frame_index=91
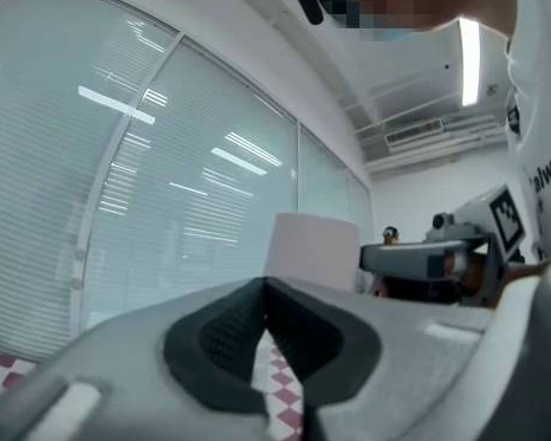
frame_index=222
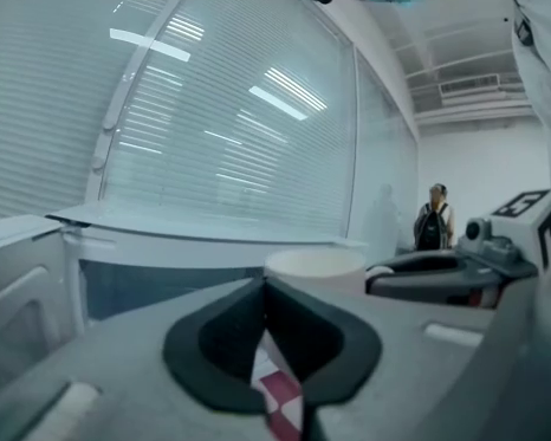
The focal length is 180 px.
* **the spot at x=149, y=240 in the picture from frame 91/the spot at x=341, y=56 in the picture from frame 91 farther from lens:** the spot at x=341, y=56 in the picture from frame 91
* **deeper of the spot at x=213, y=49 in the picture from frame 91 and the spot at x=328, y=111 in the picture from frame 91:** the spot at x=328, y=111 in the picture from frame 91
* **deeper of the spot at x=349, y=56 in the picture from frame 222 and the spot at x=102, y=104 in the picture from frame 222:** the spot at x=349, y=56 in the picture from frame 222
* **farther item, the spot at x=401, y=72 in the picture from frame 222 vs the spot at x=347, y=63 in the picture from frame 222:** the spot at x=401, y=72 in the picture from frame 222
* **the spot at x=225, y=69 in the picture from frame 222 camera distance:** 18.9 in
